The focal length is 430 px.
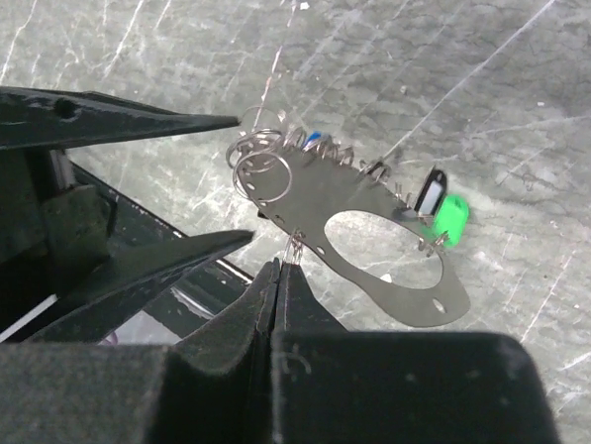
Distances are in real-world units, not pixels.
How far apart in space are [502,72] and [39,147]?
298mm

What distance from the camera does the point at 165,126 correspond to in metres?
0.184

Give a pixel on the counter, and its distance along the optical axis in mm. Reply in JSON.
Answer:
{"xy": [567, 80], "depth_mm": 291}

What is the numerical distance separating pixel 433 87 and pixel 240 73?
0.177 meters

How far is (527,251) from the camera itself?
32.6 cm

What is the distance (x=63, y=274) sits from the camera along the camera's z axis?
0.188 meters

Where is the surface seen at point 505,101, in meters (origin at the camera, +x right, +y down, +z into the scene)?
(0.154, -0.088, 0.310)

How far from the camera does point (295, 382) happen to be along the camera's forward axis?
0.032 m

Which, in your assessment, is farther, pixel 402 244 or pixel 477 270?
pixel 402 244

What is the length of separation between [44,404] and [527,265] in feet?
1.171

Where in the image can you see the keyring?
(319, 197)

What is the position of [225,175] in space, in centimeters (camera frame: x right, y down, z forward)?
(-7.0, -4.6, 43.2)

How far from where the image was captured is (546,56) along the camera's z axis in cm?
29.3

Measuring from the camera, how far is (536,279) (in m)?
0.328

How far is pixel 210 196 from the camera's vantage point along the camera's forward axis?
0.446m

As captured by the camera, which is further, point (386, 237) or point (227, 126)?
point (386, 237)

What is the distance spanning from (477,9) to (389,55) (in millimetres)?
70

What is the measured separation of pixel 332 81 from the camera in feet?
1.191

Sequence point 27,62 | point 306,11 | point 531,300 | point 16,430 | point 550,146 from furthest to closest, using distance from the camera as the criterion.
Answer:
point 27,62
point 306,11
point 531,300
point 550,146
point 16,430
